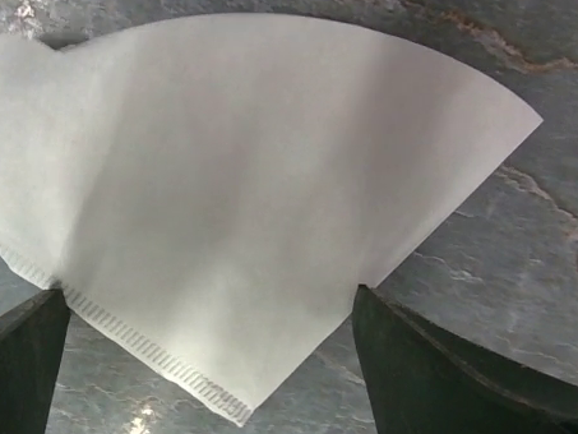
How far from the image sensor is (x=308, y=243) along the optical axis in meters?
0.146

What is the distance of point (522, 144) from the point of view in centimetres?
14.7

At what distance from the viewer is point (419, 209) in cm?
14.8

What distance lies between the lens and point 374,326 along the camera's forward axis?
134 millimetres

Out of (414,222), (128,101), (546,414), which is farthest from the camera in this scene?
(414,222)

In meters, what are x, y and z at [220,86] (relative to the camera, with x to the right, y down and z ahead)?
(-0.017, -0.031, 0.131)

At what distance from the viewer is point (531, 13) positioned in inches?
5.39

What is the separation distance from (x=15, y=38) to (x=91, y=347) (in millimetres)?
84

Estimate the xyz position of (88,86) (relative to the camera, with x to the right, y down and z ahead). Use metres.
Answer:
(-0.047, -0.031, 0.126)

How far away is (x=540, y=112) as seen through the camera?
0.475 ft

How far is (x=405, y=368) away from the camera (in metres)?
0.114

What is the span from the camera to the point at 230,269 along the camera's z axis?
145 mm

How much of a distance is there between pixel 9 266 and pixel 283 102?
0.276 feet

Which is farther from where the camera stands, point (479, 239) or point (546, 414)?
point (479, 239)

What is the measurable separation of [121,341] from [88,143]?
0.186 ft

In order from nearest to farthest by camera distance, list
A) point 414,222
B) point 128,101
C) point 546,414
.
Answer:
1. point 546,414
2. point 128,101
3. point 414,222

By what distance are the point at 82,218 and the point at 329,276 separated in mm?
67

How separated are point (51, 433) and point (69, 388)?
0.059 ft

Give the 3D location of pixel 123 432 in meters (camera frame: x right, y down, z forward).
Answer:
(-0.051, 0.066, 0.161)

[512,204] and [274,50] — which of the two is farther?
[512,204]

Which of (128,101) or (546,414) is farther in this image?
(128,101)

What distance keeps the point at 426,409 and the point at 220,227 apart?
66 millimetres

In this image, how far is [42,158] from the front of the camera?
0.130 metres
